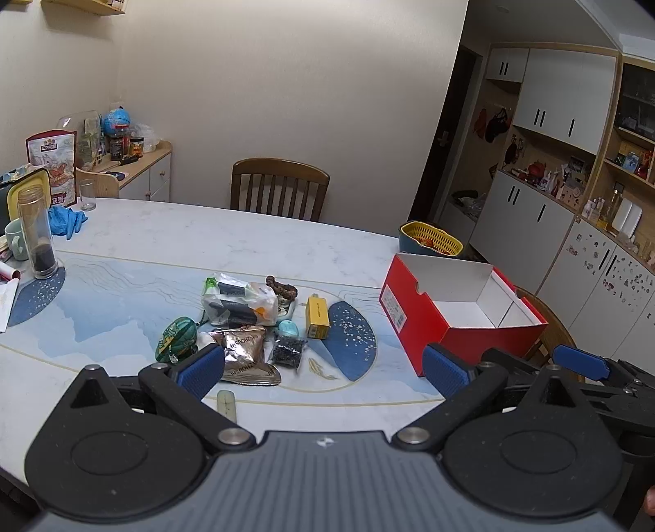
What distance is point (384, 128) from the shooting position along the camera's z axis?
1.404 meters

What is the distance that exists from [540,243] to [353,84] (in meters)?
1.808

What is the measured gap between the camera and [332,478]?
0.047 m

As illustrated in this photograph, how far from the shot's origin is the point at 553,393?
2.86 inches

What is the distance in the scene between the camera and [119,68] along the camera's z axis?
98.1 cm

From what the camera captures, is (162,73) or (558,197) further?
(558,197)

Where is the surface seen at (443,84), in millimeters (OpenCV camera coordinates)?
(621, -986, 1294)

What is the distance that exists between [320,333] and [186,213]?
1.786 feet

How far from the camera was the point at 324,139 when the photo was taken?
4.591 feet

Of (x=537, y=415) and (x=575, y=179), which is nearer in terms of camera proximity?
(x=537, y=415)

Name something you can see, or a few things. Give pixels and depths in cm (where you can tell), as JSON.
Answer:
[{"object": "yellow basket", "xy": [430, 239]}, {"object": "brown bead bracelet", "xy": [282, 287]}, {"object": "tall glass jar", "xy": [37, 233]}, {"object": "clear plastic bag", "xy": [237, 303]}, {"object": "yellow box", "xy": [318, 317], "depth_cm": 49.4}, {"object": "brown foil packet", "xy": [243, 354], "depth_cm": 38.7}]

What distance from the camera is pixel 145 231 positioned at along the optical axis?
654mm

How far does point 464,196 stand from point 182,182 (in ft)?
9.358

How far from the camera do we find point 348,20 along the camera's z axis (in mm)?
1073

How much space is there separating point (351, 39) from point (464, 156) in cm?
236.8

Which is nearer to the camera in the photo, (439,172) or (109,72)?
(109,72)

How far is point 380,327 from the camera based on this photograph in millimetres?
557

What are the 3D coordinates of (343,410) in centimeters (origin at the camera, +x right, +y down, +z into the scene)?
(2.6, 18.7, 38.6)
